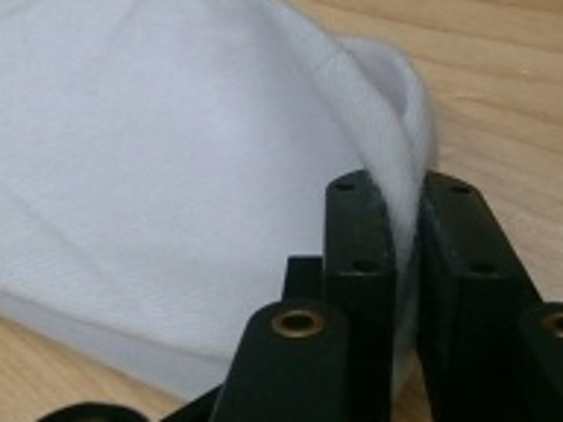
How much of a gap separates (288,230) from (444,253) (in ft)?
0.13

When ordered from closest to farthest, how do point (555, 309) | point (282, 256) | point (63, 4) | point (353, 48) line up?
point (555, 309) → point (282, 256) → point (353, 48) → point (63, 4)

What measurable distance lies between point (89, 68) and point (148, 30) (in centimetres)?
1.7

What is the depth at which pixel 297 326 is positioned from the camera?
7.3 centimetres

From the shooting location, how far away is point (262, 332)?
0.229 feet

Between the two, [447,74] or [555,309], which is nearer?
[555,309]

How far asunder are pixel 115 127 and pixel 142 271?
0.133 feet

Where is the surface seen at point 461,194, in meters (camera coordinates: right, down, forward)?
(0.027, -0.002, 0.093)

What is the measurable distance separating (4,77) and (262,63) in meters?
0.07

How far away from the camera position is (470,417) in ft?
0.25

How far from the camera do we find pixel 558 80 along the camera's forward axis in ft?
0.44

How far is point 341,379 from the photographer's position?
6.2cm

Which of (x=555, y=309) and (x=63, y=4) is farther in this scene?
(x=63, y=4)

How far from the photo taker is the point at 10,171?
0.15m

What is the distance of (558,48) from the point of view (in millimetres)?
139

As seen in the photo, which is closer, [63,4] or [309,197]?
[309,197]

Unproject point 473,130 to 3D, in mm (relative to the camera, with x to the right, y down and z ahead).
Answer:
(42, -17, 134)

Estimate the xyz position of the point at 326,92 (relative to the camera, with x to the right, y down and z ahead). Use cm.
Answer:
(0.9, -2.3, 12.2)

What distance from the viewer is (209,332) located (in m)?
0.11

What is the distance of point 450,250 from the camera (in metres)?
0.08

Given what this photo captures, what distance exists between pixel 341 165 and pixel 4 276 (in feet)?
0.23

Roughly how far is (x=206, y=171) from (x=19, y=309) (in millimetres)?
44

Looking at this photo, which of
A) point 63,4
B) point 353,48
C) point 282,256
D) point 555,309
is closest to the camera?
point 555,309
